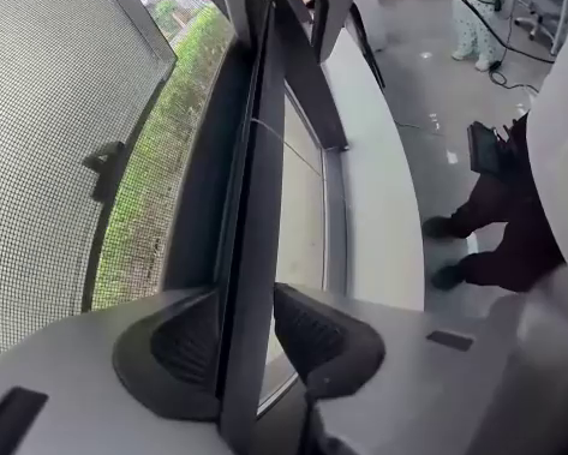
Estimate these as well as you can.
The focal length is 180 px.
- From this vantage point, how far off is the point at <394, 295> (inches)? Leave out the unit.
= 26.4
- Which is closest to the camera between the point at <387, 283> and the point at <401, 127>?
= point at <387, 283>
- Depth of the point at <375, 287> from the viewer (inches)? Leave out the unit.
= 27.8
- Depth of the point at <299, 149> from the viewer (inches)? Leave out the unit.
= 27.9
